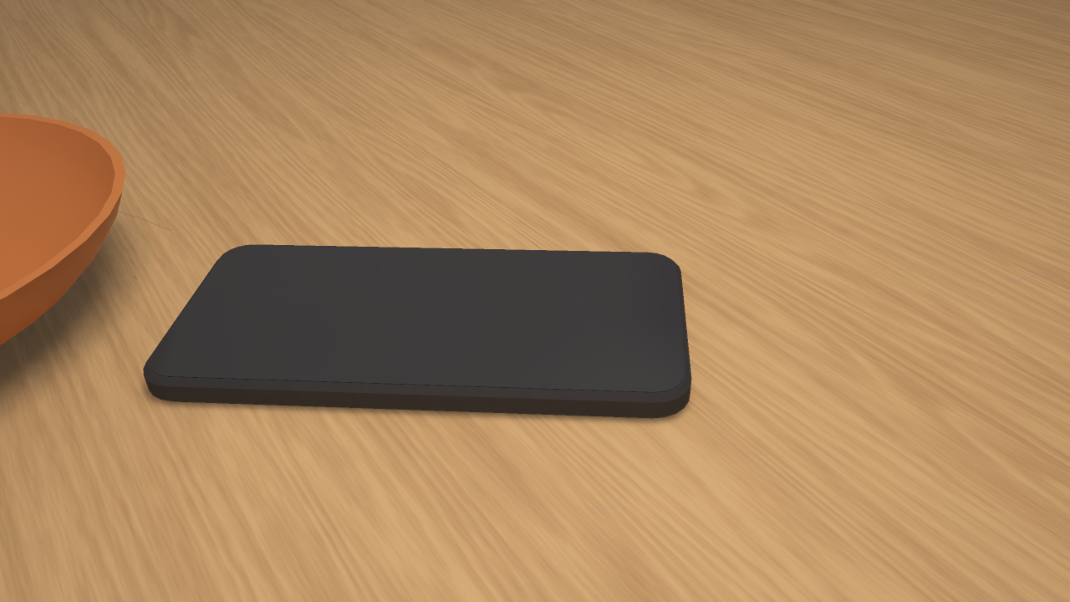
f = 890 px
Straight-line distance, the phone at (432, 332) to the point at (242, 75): 0.250 meters.
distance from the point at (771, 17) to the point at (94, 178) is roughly 0.353 meters
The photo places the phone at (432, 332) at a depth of 0.243 meters.
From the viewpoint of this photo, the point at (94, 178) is 0.286 meters away.
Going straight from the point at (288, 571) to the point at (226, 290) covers 0.103 meters.
